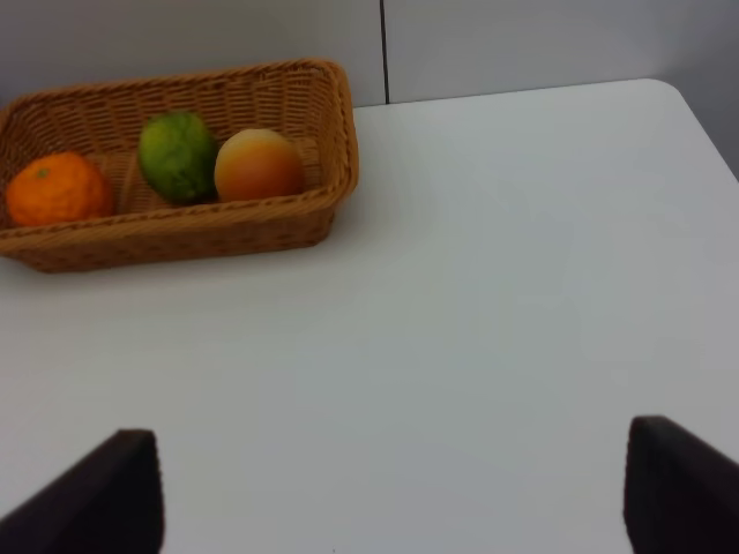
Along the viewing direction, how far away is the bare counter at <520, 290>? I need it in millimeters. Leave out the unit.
510
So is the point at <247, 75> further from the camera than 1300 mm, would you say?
No.
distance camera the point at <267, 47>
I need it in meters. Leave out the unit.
0.643
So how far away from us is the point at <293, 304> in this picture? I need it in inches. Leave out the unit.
20.2
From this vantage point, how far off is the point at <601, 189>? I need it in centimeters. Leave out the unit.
58.1
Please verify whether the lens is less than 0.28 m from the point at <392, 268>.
No.
